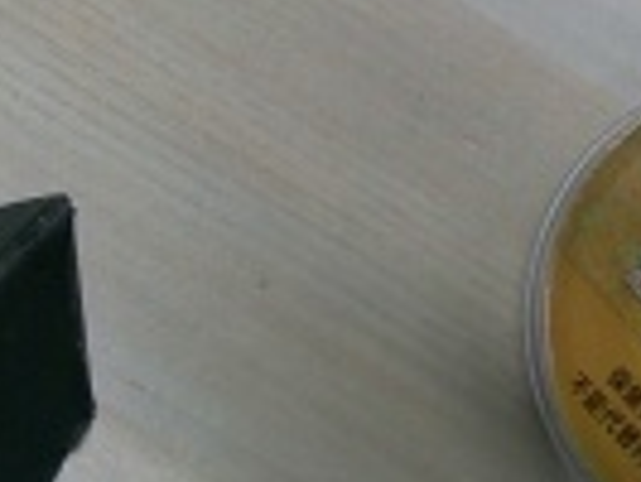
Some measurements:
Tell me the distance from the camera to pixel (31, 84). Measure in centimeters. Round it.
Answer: 16 cm
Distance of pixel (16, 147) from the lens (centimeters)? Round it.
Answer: 16 cm
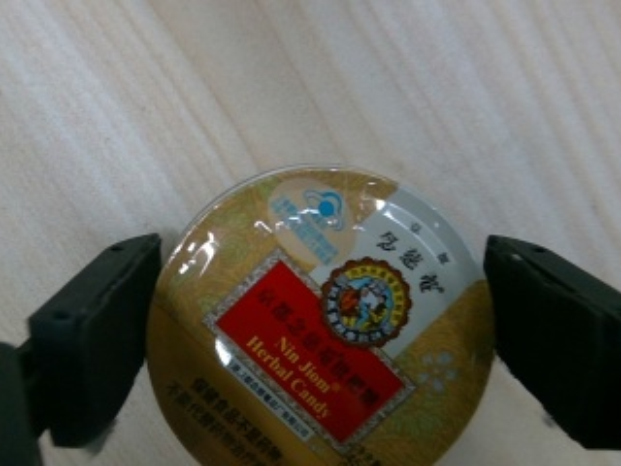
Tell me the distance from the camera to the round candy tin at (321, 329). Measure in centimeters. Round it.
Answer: 8 cm
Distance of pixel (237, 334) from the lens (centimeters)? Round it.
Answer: 8 cm
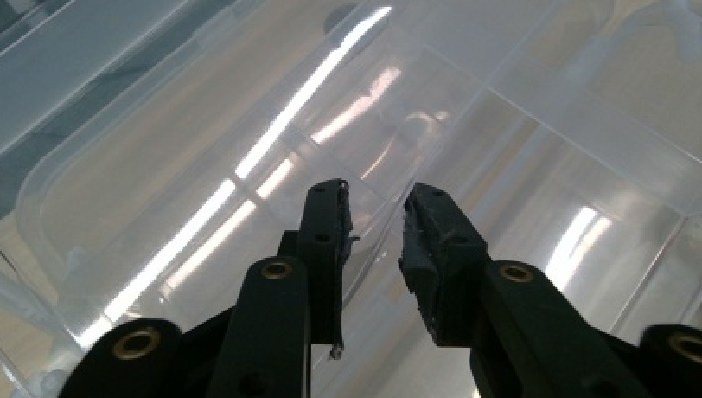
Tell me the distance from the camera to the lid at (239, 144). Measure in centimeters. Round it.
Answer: 29 cm
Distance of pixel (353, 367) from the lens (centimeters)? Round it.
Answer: 24 cm
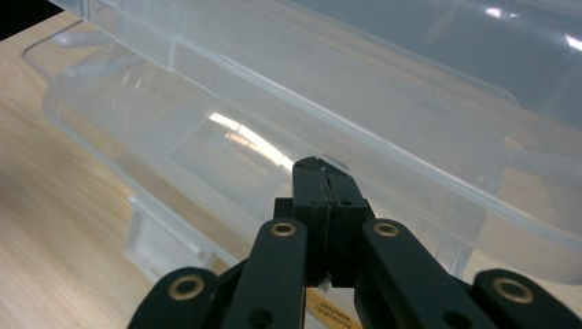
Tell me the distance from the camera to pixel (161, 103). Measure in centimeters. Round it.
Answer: 36 cm
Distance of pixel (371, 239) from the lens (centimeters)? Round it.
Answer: 7 cm
